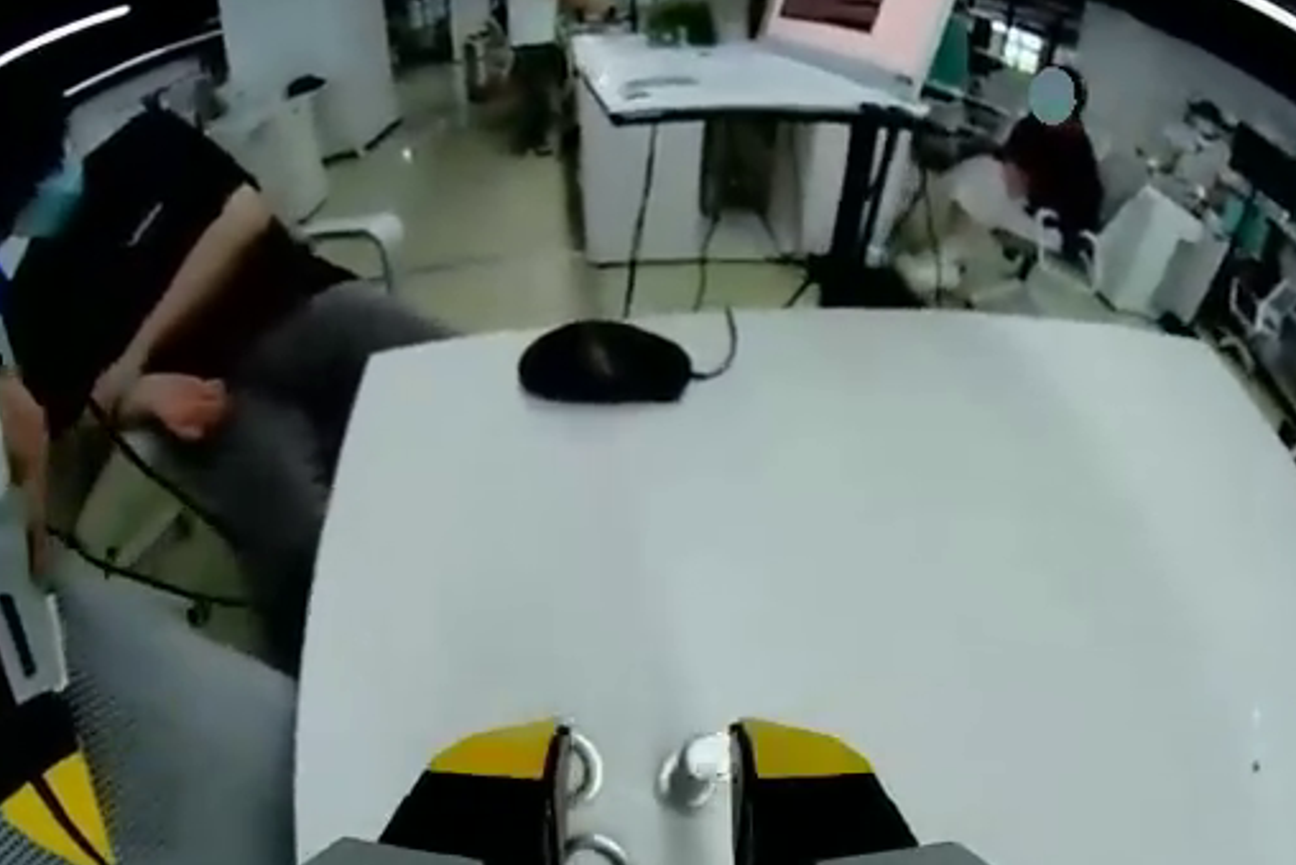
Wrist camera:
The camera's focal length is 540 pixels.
[INFO] the black computer mouse near (608,358) measured length (inches): 4.5
